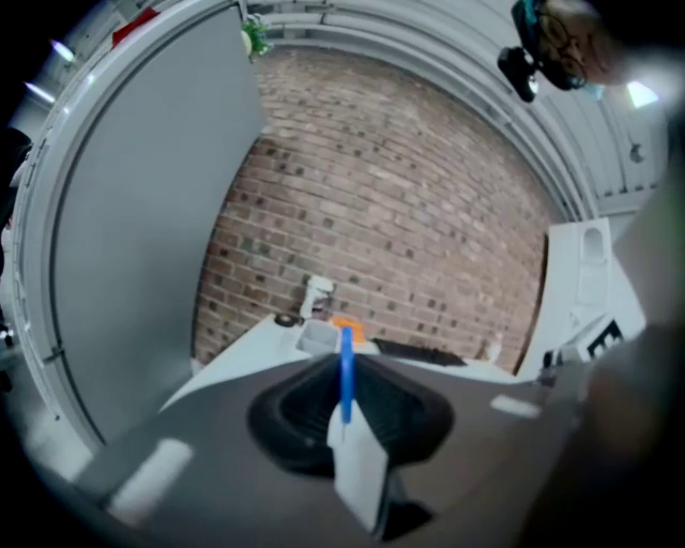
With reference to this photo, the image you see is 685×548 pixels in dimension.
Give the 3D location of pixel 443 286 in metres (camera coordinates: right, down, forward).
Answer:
(0.464, 0.060, 0.672)

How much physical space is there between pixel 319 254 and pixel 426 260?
1.497ft

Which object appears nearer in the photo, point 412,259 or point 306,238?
point 306,238

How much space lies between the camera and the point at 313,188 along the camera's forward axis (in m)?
0.590

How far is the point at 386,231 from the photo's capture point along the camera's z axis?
63.0cm

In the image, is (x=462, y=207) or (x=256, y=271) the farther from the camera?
(x=462, y=207)

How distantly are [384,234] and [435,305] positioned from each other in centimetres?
39.5

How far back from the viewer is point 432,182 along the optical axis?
651 millimetres

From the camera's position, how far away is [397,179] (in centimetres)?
62.9

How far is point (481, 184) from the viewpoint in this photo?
0.693 m

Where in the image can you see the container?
[316,338]

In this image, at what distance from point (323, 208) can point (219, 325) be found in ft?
2.120

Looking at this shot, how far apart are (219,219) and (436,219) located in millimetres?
933

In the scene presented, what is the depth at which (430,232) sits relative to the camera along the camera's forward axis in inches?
25.80

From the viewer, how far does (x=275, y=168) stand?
22.35 inches

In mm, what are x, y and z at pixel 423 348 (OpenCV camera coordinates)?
(356, 334, 634)

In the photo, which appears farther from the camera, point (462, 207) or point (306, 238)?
point (462, 207)

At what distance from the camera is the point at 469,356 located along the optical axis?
71.7cm

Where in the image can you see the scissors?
[346,364]
